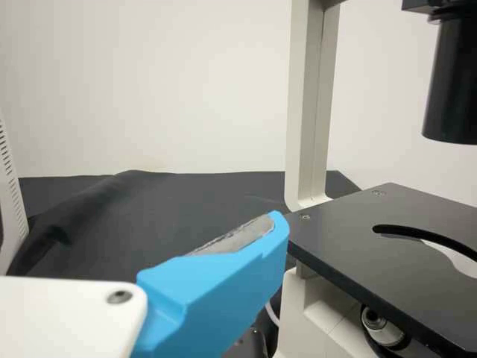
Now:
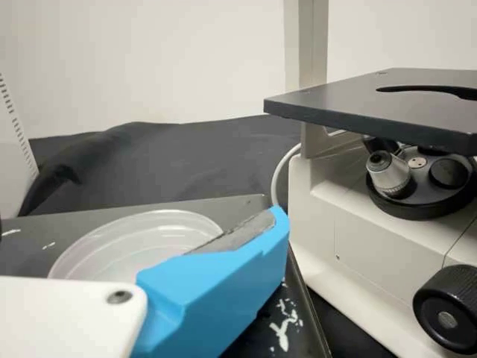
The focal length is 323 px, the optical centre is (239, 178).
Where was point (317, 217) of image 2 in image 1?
[310, 340]
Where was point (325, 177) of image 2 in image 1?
[319, 296]
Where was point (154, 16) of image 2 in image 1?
[163, 73]
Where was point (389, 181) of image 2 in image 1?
[383, 338]
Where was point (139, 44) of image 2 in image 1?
[145, 97]
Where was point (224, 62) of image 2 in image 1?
[226, 119]
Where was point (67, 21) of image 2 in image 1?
[77, 70]
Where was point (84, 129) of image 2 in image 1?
[81, 172]
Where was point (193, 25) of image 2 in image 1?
[199, 84]
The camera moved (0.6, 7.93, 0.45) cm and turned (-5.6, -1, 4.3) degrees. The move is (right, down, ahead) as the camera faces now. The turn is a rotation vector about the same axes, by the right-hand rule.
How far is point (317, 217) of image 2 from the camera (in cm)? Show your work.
In image 1: (310, 340)
Lens distortion: small
With the camera's turn undone = (310, 340) rotated by (5.6, 1, -4.3) degrees = (323, 297)
Disparity in y = 297 - 217 = 80 px
Pixels from centre = 297 - 178 = 119 px
Depth = (focal length * move down - pixels from centre * move ahead) / disparity = (323 * 7.93 - 119 * 0.45) / 80 = (2561.39 - 53.55) / 80 = 2507.84 / 80 = 31.3 cm
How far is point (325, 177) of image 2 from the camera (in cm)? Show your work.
In image 1: (319, 296)
Lens distortion: small
With the camera's turn undone = (319, 296) rotated by (5.6, 1, -4.3) degrees = (330, 256)
Disparity in y = 256 - 177 = 79 px
Pixels from centre = 256 - 178 = 78 px
Depth = (focal length * move down - pixels from centre * move ahead) / disparity = (323 * 7.93 - 78 * 0.45) / 79 = (2561.39 - 35.1) / 79 = 2526.29 / 79 = 32.0 cm
